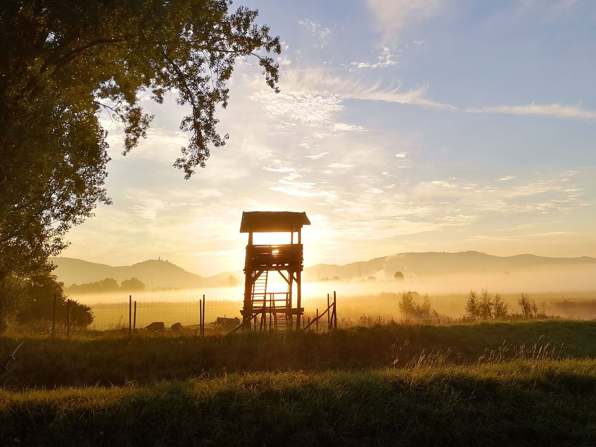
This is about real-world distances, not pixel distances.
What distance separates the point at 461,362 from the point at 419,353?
2442mm

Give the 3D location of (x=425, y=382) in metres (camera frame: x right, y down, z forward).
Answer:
(2.71, 3.35, 10.83)

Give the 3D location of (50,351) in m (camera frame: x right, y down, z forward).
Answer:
(-9.41, 4.86, 21.02)

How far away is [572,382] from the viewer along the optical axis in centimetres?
1128

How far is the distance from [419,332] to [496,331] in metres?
5.20

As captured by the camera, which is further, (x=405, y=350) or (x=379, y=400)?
(x=405, y=350)

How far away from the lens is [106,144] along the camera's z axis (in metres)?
29.2

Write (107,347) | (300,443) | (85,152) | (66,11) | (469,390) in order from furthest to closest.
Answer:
(85,152)
(107,347)
(66,11)
(469,390)
(300,443)

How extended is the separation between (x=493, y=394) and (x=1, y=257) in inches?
975

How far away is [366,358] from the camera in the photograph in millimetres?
23550

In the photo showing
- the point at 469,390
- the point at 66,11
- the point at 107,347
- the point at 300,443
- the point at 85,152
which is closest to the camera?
the point at 300,443

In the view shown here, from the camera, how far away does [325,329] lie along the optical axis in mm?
27594

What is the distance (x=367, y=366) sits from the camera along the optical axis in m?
21.5

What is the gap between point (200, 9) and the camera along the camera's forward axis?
23107mm

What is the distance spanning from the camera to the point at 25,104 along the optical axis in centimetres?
2112

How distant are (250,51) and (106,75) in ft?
23.4

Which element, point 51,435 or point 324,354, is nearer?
point 51,435

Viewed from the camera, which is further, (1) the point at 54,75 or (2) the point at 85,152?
(2) the point at 85,152

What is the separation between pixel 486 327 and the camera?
2949 cm

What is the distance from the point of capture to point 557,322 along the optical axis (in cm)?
3148

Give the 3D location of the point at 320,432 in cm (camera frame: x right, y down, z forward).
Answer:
(42, 366, 923)

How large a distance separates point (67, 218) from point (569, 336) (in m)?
28.8

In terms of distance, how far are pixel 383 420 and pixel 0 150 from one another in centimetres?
1847
